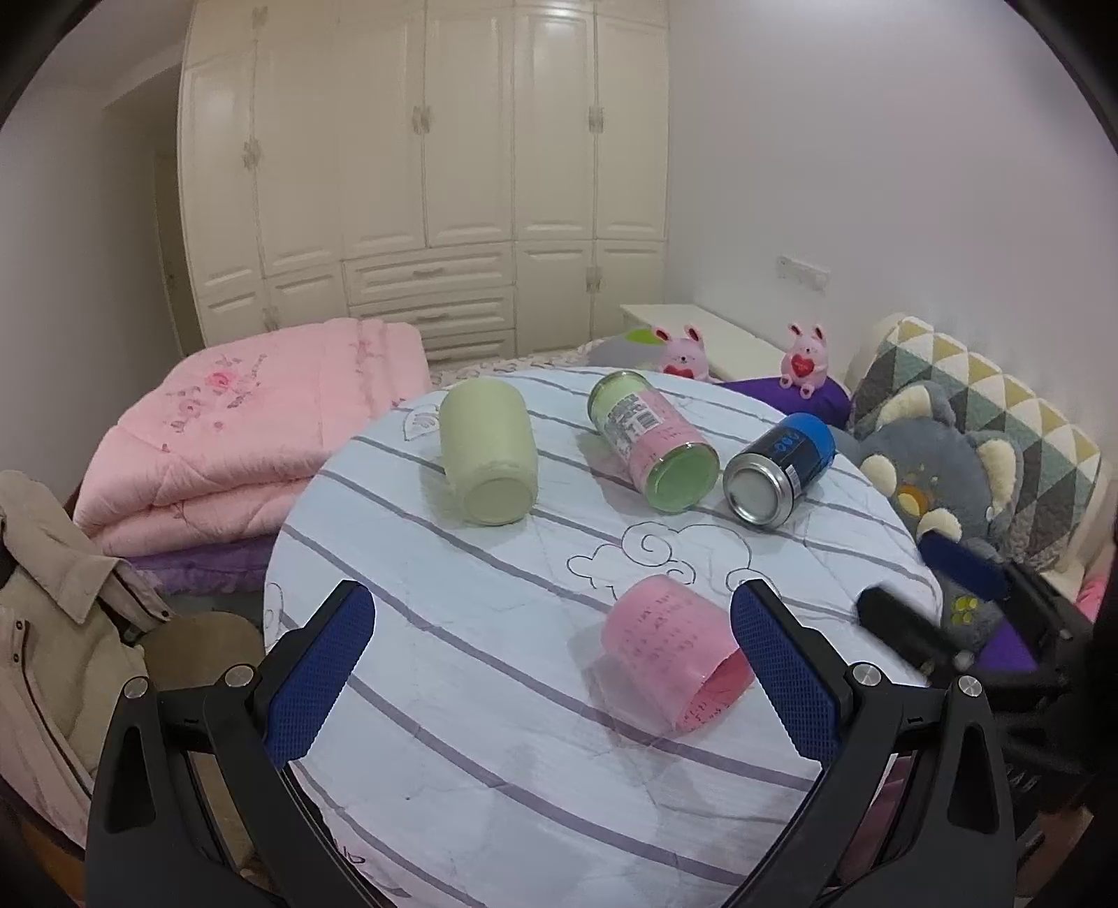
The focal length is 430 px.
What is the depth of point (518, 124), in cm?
148.8
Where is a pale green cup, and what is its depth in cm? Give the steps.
Location: (490, 455)
Edge pixels: (442, 462), (535, 442)
Apparent size = sqrt((535 - 442)**2 + (462 - 442)**2) = 95 px
Actual size ~ 7.1 cm
Distance = focal length * actual size / apparent size = 430 * 7.1 / 95 = 32.1 cm
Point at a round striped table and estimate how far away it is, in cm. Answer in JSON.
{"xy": [490, 699], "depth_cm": 20.1}
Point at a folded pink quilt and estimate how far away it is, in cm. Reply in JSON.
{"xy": [238, 448], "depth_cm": 67.4}
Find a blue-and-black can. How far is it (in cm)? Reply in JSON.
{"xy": [780, 465], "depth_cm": 28.3}
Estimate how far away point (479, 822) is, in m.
0.143
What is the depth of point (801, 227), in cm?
112.9
